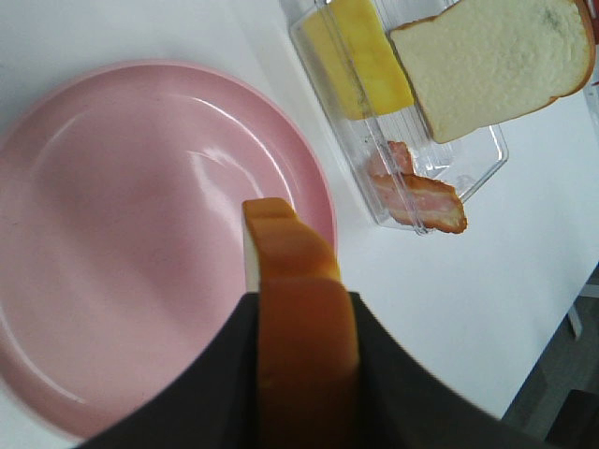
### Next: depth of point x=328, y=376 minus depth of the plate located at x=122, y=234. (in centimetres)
-18

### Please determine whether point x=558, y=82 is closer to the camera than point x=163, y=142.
no

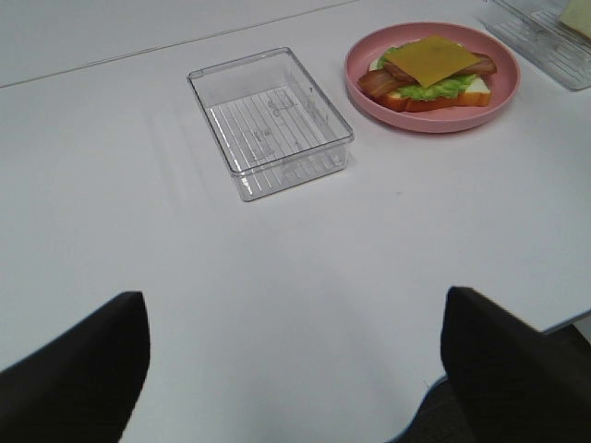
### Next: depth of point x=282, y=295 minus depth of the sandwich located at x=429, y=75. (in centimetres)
-13

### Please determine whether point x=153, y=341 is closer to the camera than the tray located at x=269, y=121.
yes

